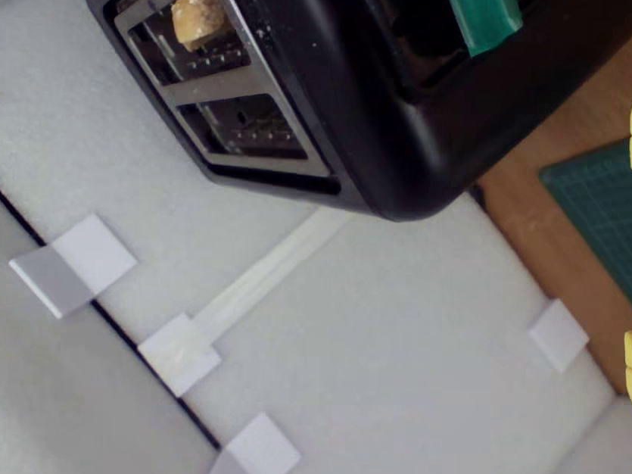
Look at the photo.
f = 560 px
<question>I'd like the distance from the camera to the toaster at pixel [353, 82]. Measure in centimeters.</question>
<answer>31.9 cm</answer>
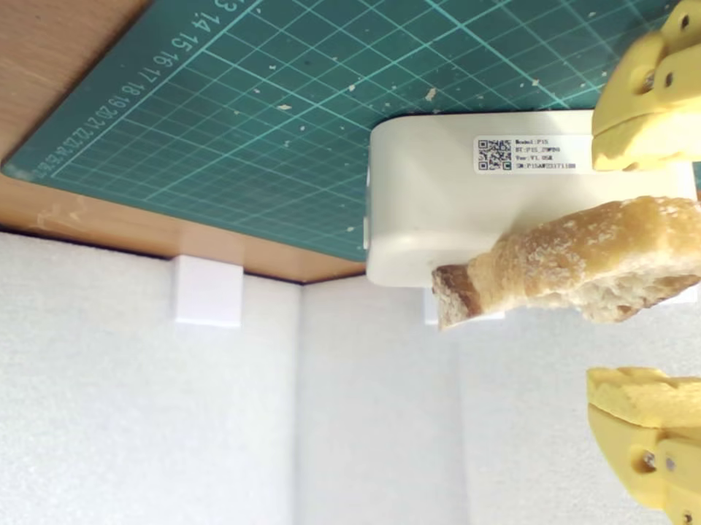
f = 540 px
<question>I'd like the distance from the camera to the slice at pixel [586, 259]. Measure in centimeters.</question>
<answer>19.5 cm</answer>
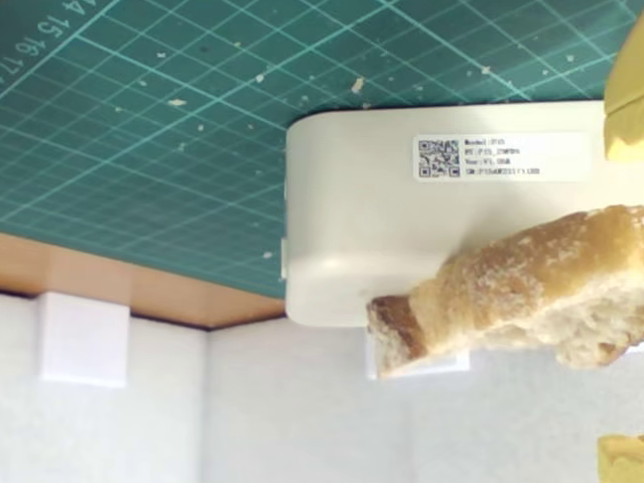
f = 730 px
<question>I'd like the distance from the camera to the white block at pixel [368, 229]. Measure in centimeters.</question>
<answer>26.2 cm</answer>
